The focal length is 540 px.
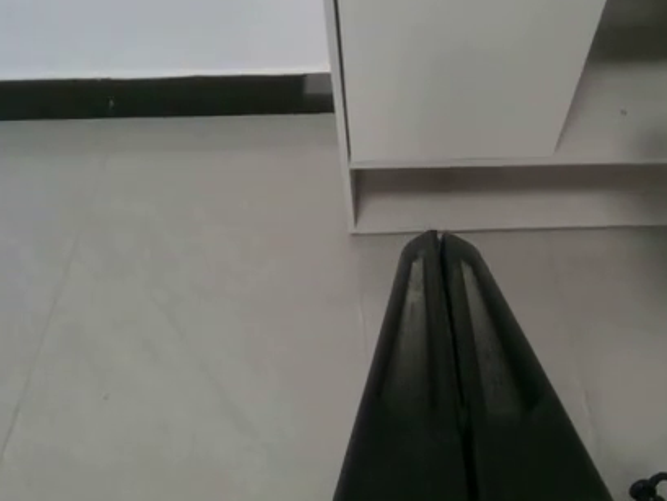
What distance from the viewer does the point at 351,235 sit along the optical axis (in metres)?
0.592

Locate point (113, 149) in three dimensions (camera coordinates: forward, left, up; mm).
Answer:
(688, 266, 122)

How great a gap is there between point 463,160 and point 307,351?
9.23 inches

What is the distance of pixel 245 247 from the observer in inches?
23.36

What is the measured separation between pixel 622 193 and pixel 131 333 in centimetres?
54.5

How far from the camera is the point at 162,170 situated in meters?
0.662

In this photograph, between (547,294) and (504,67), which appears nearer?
(504,67)

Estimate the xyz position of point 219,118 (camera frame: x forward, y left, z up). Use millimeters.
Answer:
(703, 142, 167)

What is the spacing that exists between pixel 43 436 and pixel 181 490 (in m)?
0.139

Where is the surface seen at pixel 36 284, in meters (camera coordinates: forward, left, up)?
(0.588, 0.305, -0.036)

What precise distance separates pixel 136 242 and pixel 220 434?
0.798 feet

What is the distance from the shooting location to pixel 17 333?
1.822ft

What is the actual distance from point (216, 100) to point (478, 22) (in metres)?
0.398

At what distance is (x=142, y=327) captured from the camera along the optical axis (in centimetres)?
54.7

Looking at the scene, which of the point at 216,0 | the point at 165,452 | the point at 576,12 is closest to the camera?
the point at 576,12

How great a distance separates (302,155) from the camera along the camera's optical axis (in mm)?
661

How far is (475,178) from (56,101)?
519 mm

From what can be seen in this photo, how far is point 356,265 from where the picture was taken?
569 mm

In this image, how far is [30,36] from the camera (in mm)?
642

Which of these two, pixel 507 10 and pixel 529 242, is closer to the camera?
pixel 507 10

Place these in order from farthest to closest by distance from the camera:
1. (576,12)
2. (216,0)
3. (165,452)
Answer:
(216,0) → (165,452) → (576,12)

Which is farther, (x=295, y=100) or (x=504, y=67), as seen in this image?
(x=295, y=100)

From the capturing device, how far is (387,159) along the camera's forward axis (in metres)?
0.493
